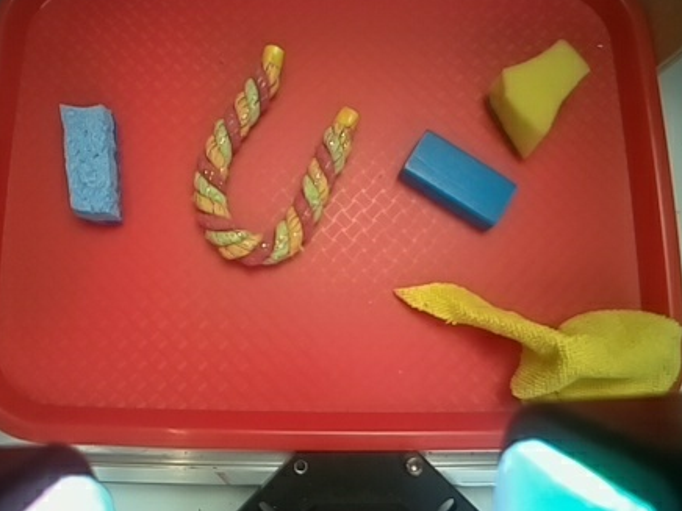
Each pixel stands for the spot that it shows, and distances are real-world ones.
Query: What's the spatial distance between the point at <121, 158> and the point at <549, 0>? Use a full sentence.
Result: Measured in 3D, the distance from the point at <121, 158> to the point at <549, 0> is 28.4 cm.
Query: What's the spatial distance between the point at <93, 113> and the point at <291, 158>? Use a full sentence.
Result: Measured in 3D, the distance from the point at <93, 113> to the point at <291, 158> is 11.4 cm.
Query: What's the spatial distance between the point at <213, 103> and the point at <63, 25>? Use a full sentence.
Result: Measured in 3D, the distance from the point at <213, 103> to the point at <63, 25> is 11.0 cm.
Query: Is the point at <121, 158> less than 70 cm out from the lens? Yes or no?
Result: yes
